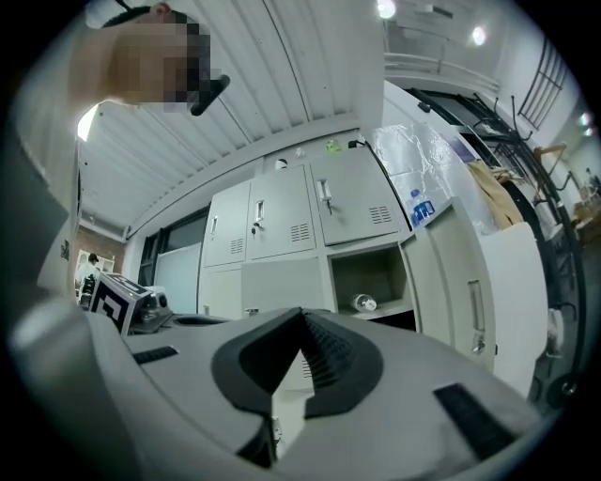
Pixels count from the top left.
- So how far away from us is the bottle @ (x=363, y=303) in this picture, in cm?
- Approx. 43 cm
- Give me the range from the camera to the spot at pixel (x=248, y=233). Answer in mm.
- Approx. 587 mm
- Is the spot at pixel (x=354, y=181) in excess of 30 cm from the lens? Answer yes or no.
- Yes
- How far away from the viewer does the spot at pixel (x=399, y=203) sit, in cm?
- Approx. 44 cm
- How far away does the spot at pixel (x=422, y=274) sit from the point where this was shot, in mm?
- Approx. 308 mm
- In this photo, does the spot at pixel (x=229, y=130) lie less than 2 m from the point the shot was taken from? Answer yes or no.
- Yes
